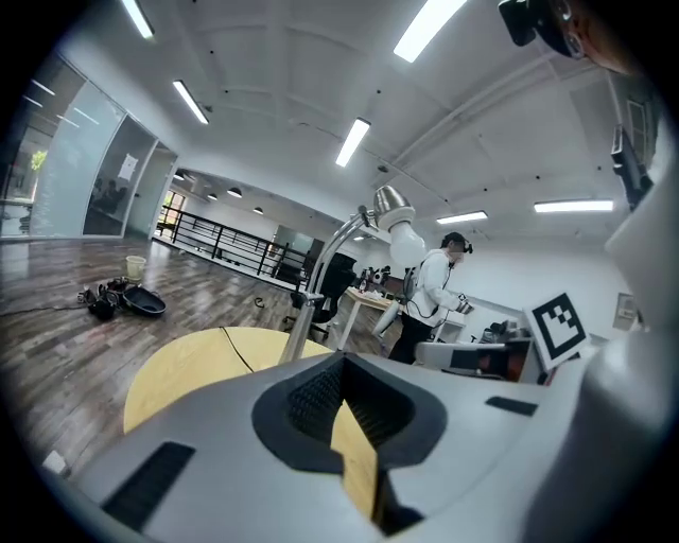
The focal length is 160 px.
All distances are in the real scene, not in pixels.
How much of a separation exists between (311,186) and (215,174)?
254.0cm

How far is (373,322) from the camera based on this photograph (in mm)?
3794

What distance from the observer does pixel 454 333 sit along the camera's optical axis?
3438 mm

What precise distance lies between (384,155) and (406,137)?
2.283 ft

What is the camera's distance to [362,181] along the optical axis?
3.937 metres

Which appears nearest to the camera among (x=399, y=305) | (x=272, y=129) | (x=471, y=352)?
(x=471, y=352)

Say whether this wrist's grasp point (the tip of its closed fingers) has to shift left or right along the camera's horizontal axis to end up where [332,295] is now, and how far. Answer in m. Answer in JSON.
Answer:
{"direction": "left", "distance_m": 0.120}

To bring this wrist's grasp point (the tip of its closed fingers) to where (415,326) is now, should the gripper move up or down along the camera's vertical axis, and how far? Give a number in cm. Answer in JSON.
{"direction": "down", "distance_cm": 43.9}

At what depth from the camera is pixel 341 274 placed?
1734 millimetres

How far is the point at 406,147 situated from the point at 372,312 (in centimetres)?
435.9

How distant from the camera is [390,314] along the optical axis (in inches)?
57.72

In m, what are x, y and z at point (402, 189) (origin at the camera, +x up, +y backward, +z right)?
(2.119, -3.652, 1.525)

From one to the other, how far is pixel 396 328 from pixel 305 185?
170.88 inches

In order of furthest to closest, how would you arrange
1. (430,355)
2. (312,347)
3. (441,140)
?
(441,140)
(312,347)
(430,355)

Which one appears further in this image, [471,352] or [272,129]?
[272,129]

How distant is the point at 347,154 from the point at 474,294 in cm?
422.8

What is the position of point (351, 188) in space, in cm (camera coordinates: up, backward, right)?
(222.6, -391.8, 24.6)

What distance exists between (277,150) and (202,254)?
3.295 m

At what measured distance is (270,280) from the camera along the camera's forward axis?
12.549ft

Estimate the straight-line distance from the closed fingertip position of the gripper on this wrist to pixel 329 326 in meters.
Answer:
2.691

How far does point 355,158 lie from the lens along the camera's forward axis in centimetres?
320.6

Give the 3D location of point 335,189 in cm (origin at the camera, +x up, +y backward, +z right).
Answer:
(214.7, -383.5, -16.7)

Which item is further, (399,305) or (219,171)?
(219,171)

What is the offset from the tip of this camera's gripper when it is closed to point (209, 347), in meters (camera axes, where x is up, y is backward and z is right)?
(-0.141, -0.215, -0.354)

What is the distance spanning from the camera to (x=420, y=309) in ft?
4.452

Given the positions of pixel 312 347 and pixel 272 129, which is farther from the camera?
pixel 272 129

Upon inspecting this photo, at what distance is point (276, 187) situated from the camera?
3.500 metres
